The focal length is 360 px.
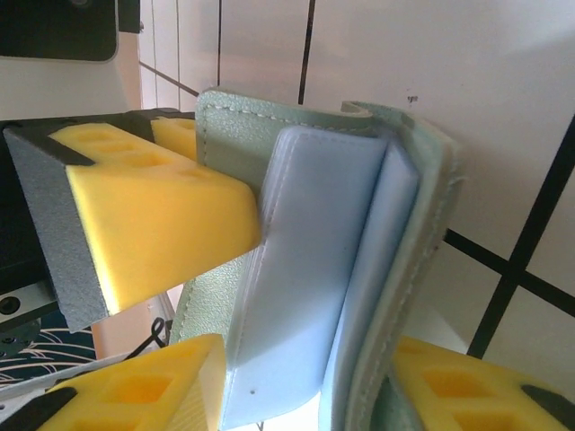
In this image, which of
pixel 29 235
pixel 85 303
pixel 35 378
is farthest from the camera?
pixel 35 378

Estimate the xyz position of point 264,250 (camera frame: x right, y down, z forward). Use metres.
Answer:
(-0.005, 0.007, 0.079)

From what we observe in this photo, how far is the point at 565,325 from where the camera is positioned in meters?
0.07

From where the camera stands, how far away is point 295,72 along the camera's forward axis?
0.15 meters

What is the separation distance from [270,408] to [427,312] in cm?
5.3

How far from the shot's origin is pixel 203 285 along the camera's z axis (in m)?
0.10

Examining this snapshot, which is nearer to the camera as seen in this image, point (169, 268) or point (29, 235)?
point (169, 268)

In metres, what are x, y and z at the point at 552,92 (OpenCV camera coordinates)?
(0.053, -0.025, 0.070)

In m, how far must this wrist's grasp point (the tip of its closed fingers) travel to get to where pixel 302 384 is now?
0.01

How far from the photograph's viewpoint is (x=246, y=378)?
0.299 ft

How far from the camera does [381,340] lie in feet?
0.23

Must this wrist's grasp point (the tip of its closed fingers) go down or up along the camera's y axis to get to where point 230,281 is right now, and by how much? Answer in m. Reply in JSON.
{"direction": "up", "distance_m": 0.019}

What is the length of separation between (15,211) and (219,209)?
78mm

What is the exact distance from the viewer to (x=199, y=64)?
254 mm

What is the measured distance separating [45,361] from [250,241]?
784 mm

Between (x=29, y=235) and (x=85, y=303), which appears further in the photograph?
(x=29, y=235)

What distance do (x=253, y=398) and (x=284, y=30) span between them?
141mm

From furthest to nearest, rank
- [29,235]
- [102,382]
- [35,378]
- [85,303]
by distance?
[35,378] > [29,235] > [85,303] > [102,382]

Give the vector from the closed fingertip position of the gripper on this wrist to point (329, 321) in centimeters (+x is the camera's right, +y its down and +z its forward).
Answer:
(0.8, -0.9, -0.5)

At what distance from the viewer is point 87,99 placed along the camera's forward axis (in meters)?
0.13

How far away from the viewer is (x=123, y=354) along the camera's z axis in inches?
28.72

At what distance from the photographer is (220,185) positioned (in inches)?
2.95

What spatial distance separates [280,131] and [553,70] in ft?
0.18

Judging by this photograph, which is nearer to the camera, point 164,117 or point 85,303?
point 85,303

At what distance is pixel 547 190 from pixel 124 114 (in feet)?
0.42

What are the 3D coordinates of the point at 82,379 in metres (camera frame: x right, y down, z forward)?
(-0.039, 0.031, 0.067)

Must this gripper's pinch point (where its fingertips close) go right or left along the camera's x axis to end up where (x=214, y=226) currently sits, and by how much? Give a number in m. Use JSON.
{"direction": "left", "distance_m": 0.018}
